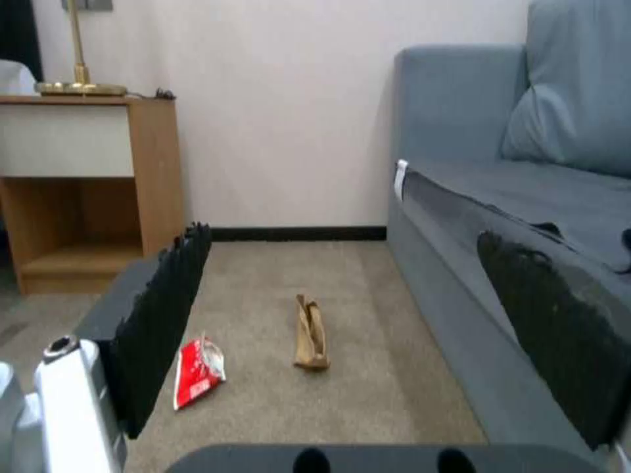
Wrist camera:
the spot at pixel (292, 162) camera range: 51.9 in
distance camera to the spot at pixel (396, 79): 47.4 in
closer one (the spot at pixel (408, 339), the spot at pixel (62, 196)): The spot at pixel (408, 339)
the spot at pixel (427, 84) z-depth: 43.4 in
distance between the spot at pixel (427, 84) and the spot at pixel (396, 79): 5.5 in
the spot at pixel (440, 34) z distance from camera: 48.3 in
the spot at pixel (566, 223) z distance from camera: 16.6 in
